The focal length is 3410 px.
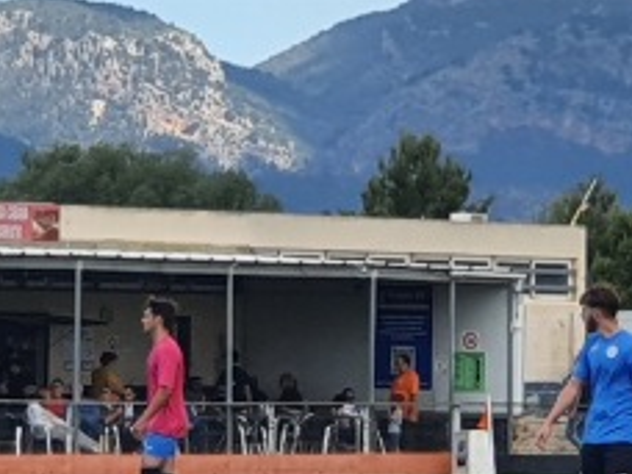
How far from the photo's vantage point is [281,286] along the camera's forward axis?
62.2 m

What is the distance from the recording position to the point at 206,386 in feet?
195

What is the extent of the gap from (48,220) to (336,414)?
56.0 feet

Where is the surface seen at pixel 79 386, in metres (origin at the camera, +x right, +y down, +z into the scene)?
(-3.82, 2.41, 55.01)

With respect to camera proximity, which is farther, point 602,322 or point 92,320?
point 92,320

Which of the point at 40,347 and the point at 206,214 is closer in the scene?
the point at 40,347

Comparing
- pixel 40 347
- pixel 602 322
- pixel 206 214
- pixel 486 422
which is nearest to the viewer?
pixel 602 322

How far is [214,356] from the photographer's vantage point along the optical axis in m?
63.3

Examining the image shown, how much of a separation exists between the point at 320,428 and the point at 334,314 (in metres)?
10.6

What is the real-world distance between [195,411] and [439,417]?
16.6ft

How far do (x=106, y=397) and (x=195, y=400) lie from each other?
4.66m

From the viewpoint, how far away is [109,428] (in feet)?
158

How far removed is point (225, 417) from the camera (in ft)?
162

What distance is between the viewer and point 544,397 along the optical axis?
62.7 meters

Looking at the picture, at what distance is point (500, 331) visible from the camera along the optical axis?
6262cm

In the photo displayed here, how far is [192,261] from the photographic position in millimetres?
55514

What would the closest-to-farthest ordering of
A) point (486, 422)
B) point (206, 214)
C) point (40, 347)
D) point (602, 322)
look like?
point (602, 322)
point (486, 422)
point (40, 347)
point (206, 214)

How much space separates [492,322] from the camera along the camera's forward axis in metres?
62.7

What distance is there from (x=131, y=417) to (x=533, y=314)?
25843 millimetres

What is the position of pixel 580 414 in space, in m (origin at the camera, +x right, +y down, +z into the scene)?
(3.93, 2.63, 50.68)

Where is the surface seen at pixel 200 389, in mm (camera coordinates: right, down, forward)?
(-1956, 2592, 58030)

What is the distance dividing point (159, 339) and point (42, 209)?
4205 cm

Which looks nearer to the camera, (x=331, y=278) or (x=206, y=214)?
(x=331, y=278)
